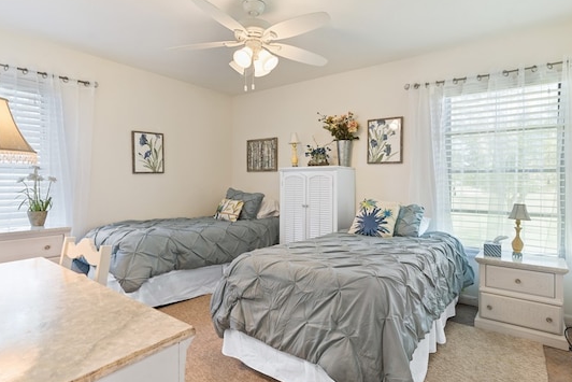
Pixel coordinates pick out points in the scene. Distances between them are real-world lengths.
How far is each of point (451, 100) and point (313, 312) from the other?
2681 mm

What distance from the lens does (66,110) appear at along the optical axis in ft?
11.3

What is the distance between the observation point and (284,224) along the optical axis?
13.3 feet

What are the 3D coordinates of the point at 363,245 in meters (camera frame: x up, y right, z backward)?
(-0.43, 0.62, -2.63)

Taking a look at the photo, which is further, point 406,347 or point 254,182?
point 254,182

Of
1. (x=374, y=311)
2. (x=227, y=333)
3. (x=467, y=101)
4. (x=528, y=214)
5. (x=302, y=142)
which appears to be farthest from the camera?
(x=302, y=142)

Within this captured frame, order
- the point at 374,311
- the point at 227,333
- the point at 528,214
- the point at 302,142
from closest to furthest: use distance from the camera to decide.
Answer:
the point at 374,311
the point at 227,333
the point at 528,214
the point at 302,142

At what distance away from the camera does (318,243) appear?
271cm

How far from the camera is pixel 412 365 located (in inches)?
73.5

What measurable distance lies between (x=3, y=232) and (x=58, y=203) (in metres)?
0.81

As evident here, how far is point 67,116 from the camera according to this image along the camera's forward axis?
11.3 feet

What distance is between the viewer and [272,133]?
484 centimetres

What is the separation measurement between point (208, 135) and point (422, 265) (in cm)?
369

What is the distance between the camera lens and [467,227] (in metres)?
3.30

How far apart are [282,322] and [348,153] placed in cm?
258

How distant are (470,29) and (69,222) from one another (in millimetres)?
4250

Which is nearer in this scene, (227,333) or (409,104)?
(227,333)

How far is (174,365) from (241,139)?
4607 mm

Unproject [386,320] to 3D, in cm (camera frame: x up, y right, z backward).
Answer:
(-64, 50, -165)

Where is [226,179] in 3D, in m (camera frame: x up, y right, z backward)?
(0.19, -0.94, -5.27)

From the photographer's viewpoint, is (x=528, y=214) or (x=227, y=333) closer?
(x=227, y=333)

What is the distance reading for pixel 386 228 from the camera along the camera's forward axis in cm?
311

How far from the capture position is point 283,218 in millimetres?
4060
